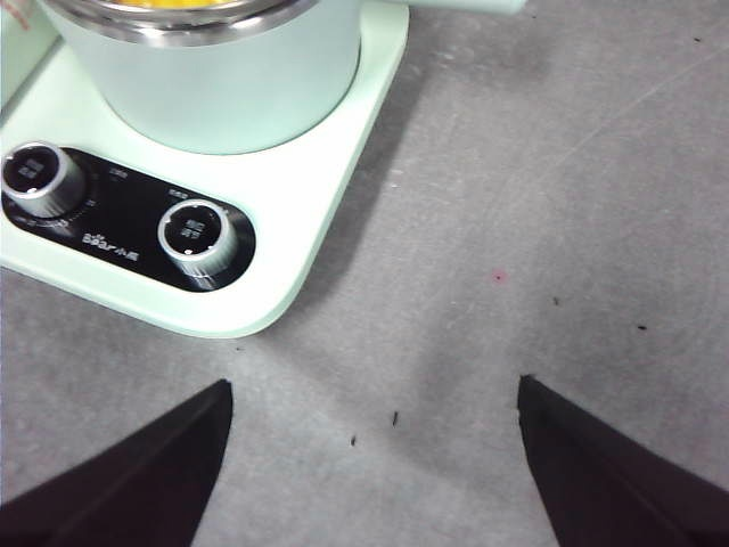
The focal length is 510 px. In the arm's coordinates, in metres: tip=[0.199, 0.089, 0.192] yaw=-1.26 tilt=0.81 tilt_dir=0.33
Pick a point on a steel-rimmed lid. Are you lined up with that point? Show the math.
Steel-rimmed lid: at (206, 25)
Where the gripper would land if lowered vertically: (379, 460)
Offset right in the image ≈ -0.066 m
Offset up in the image ≈ 0.146 m
Image right, in the arm's axes = (cos(yaw), sin(yaw)) = (cos(-1.26), sin(-1.26)) = (0.306, -0.952)
Image up, in the arm's axes = (-sin(yaw), cos(yaw)) = (0.952, 0.306)
Move = offset right × image right + offset up × image up = -0.066 × (0.306, -0.952) + 0.146 × (0.952, 0.306) = (0.119, 0.108) m
Target = tip + move = (0.199, 0.089) + (0.119, 0.108) = (0.318, 0.197) m
Distance to move = √(0.119² + 0.108²) = 0.161 m
Lined up (within 0.02 m)? 0.161 ≥ 0.02, so no
